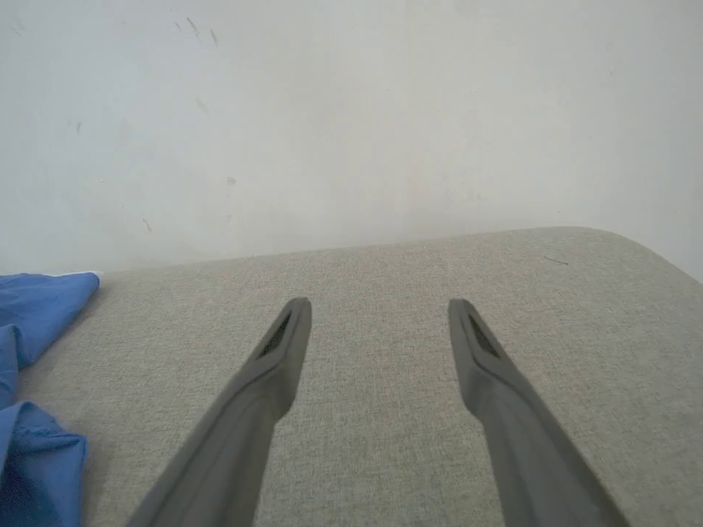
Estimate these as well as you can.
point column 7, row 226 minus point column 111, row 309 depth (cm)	19
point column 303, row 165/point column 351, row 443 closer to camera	point column 351, row 443
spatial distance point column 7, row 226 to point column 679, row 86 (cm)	87
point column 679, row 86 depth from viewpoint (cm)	39
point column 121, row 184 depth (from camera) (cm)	46
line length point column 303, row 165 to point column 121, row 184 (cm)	22
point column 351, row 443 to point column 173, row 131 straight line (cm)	40
